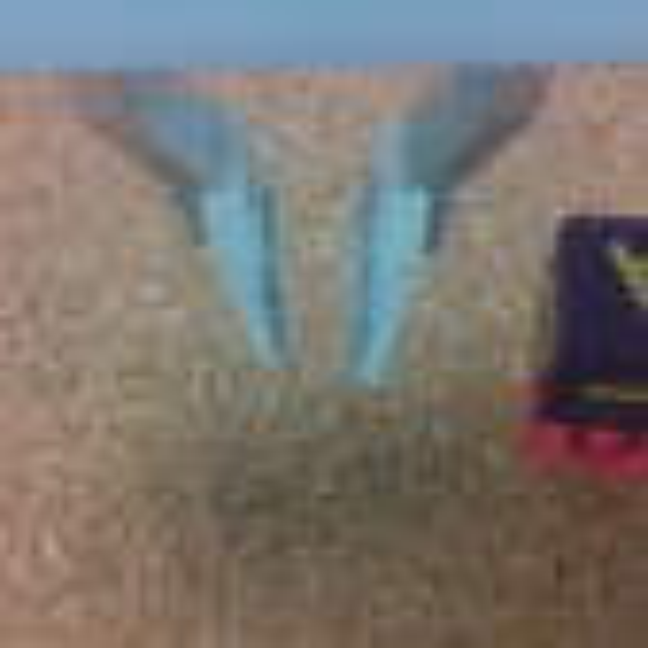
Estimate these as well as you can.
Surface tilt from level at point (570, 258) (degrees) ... 5°
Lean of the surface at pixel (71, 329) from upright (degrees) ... 90°
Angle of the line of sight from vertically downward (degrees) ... 32°
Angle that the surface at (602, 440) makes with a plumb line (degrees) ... 2°
